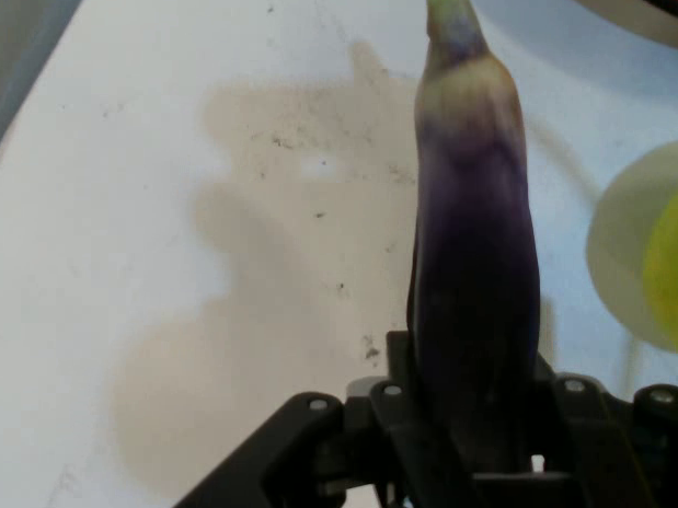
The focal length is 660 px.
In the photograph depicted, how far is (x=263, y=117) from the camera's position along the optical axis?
0.281 metres

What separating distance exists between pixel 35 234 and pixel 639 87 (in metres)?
0.261

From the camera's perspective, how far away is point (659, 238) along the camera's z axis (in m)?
0.217

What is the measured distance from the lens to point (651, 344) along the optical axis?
264mm

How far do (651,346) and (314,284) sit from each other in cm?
13.7

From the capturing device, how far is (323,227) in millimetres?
280

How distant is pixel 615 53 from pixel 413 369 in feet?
0.577

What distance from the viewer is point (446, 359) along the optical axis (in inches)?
5.79

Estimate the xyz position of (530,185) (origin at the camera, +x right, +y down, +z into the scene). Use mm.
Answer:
(77, -28, 268)

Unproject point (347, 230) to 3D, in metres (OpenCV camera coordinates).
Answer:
(0.004, -0.010, 0.279)

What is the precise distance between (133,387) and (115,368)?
0.038ft

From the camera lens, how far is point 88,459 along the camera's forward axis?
0.301 meters

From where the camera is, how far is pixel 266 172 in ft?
0.926

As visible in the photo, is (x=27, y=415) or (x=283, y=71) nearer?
(x=283, y=71)

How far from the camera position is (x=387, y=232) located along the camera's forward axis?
27.6 centimetres

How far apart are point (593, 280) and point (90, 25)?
0.238m

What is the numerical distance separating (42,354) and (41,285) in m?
0.031

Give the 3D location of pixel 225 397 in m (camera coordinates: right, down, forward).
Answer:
(-0.050, 0.063, 0.290)

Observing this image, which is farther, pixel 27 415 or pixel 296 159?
pixel 27 415

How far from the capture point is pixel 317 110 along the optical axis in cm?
27.8
